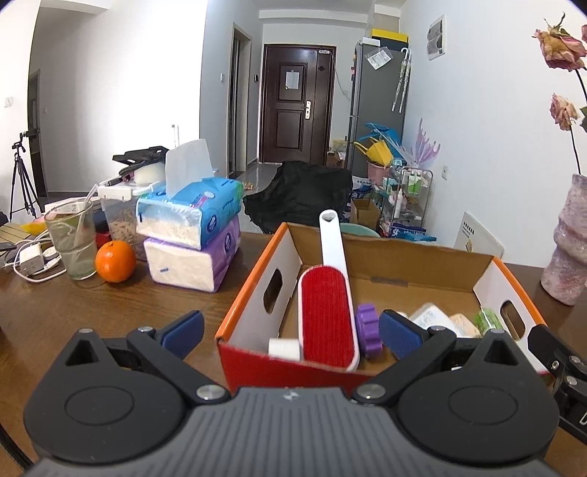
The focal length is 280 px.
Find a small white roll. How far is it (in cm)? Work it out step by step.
Position in the image: (284, 349)
Edges: (268, 349), (300, 350)
Apparent span = sqrt((300 - 268)^2 + (350 - 349)^2) = 32 px
Real span ≈ 2.6 cm
Distance = focal length * real span / apparent span = 280 * 2.6 / 32 = 22.8 cm
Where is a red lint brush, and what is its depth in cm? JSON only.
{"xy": [327, 316], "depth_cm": 25.5}
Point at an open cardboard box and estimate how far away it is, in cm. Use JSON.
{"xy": [257, 294], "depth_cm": 25.5}
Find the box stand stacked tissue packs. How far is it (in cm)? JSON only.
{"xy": [191, 239], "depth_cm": 30.9}
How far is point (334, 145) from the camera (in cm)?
418.8
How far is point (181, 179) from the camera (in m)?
0.31
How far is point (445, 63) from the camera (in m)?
1.38
